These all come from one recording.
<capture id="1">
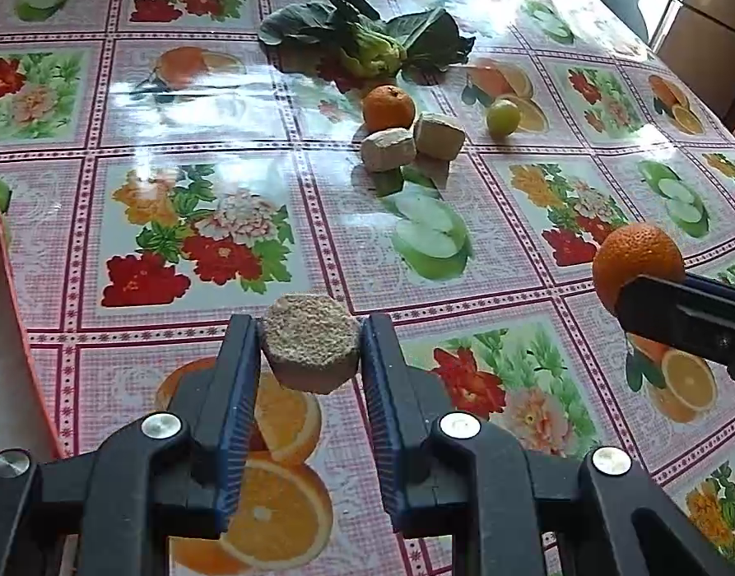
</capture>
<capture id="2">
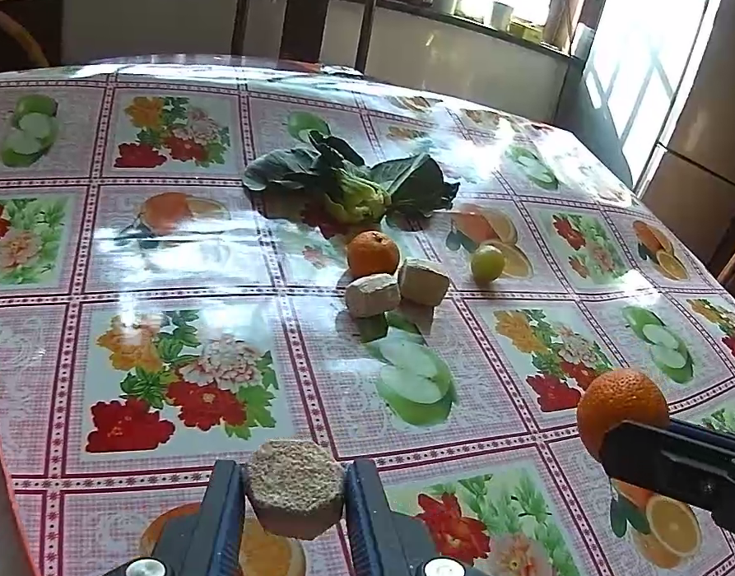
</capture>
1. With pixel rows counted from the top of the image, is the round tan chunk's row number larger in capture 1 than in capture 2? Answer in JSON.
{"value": "no"}
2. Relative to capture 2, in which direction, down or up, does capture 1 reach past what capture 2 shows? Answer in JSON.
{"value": "down"}
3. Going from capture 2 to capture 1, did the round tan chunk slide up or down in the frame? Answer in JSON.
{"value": "up"}
